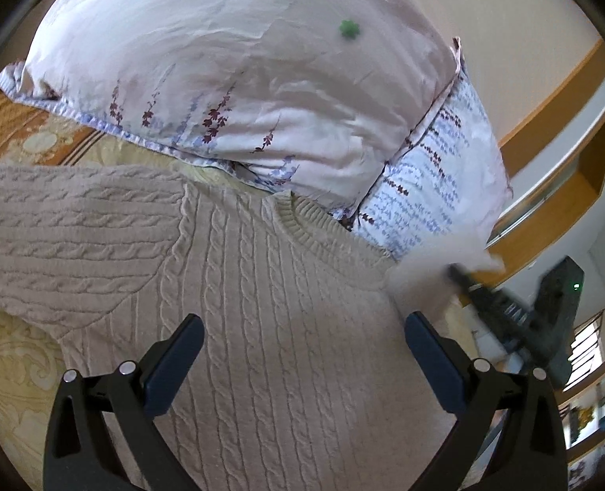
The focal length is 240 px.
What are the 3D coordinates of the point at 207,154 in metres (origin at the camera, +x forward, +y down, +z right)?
(0.222, -0.093, -0.096)

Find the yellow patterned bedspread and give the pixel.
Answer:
(19,354)

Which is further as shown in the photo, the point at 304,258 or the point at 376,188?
the point at 376,188

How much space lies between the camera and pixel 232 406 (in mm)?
118

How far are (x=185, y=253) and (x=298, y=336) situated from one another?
0.108 metres

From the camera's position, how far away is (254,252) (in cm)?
20.7

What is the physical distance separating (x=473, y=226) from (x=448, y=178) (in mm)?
130

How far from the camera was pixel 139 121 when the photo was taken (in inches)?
6.56

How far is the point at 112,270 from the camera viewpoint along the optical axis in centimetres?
11.6

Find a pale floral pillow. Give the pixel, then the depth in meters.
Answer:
[236, 82], 0.170 meters

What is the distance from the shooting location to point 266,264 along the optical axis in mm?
207

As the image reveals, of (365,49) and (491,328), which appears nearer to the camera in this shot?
(365,49)

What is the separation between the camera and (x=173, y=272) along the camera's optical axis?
0.145m

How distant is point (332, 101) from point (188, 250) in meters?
0.200

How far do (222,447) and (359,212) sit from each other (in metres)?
0.331

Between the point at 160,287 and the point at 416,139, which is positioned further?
the point at 416,139

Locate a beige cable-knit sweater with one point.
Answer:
(244, 306)

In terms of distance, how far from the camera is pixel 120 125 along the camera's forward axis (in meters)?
0.165

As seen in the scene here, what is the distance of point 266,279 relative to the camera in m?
0.199

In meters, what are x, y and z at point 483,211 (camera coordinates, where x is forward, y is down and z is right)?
(0.389, -0.070, 0.366)
